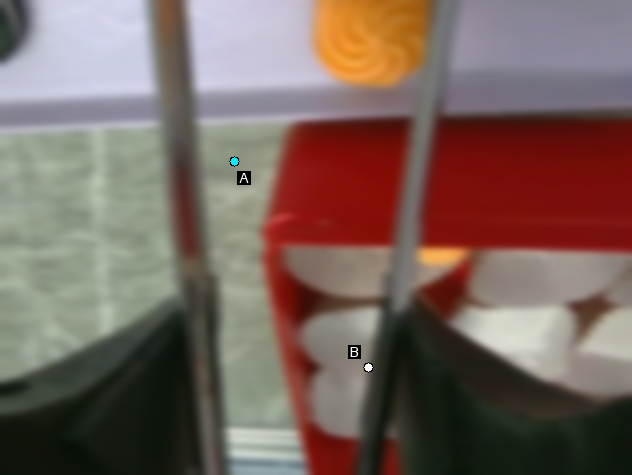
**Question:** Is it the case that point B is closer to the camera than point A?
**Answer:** no

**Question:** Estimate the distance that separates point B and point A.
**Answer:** 14.3 cm

